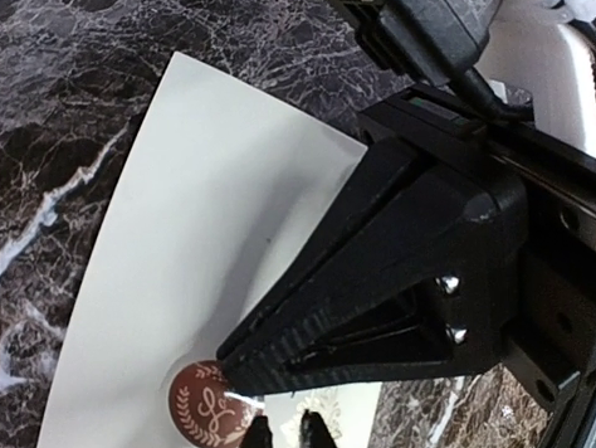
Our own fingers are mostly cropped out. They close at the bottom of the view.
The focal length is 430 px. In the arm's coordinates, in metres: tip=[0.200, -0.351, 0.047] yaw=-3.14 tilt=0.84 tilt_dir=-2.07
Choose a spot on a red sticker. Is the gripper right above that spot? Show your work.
Red sticker: pixel (214, 419)
Going straight down, the gripper lands at: (233, 408)
Error right in the image ~ -0.009 m
Error up in the image ~ -0.001 m
Image right, in the arm's axes = (cos(yaw), sin(yaw)) = (cos(-3.14), sin(-3.14)) = (-1.000, -0.002)
Image up, in the arm's axes = (-sin(yaw), cos(yaw)) = (0.002, -1.000)
Move = error right * image right + error up * image up = -0.009 * (-1.000, -0.002) + (-0.001) * (0.002, -1.000) = (0.009, 0.001) m
Target = tip + move = (0.200, -0.351) + (0.009, 0.001) = (0.209, -0.350) m
Length of the move = sqrt(0.009**2 + 0.001**2) = 0.009 m
Lined up (within 0.02 m)? 0.009 < 0.02, so yes
